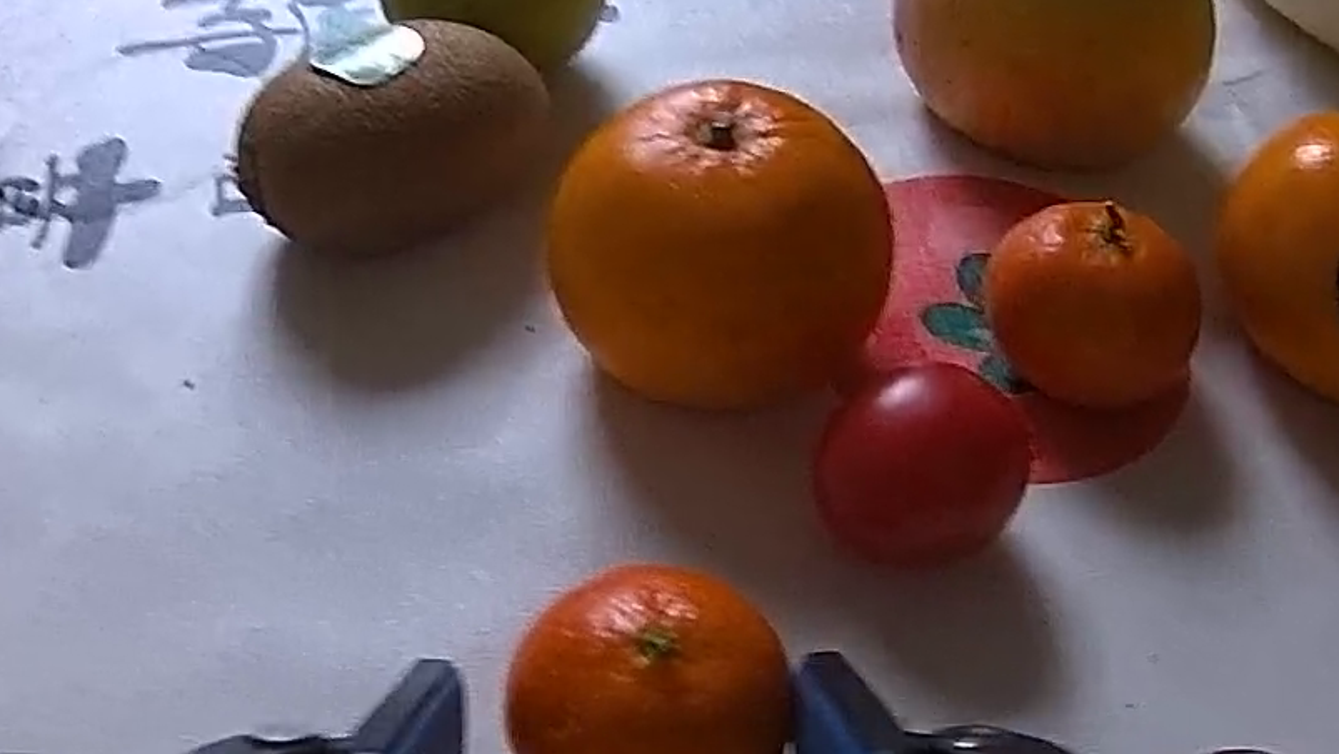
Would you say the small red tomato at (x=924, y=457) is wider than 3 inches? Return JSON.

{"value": false}

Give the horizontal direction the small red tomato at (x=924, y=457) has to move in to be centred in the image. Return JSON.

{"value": "left"}

